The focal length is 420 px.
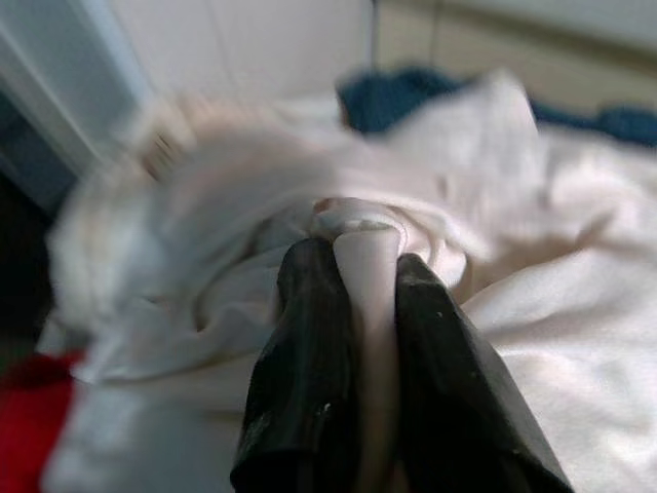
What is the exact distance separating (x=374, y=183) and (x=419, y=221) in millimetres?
15

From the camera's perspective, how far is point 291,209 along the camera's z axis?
10.6 centimetres

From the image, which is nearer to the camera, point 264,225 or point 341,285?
point 341,285

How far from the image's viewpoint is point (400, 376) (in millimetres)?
66

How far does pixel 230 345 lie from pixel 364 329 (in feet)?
0.16

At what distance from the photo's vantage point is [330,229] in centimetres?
8.9

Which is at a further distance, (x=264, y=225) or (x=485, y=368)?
(x=264, y=225)

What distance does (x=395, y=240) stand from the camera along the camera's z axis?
0.08 metres

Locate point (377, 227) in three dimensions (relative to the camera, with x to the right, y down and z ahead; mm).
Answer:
(10, -3, 87)

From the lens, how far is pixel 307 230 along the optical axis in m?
0.10

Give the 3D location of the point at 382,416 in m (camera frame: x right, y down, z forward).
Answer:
(0.009, 0.027, 0.065)

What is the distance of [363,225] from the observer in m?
0.09

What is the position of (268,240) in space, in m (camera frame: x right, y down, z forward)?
(-0.016, 0.000, 0.111)

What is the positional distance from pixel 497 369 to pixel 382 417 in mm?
19

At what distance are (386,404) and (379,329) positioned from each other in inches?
0.46

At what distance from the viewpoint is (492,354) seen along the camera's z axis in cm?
6.4

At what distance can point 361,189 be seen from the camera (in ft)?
0.34

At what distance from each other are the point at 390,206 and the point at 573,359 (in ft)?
0.17

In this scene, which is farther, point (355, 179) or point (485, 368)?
point (355, 179)

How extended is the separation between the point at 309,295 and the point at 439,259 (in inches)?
1.90

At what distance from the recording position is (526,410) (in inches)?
2.35
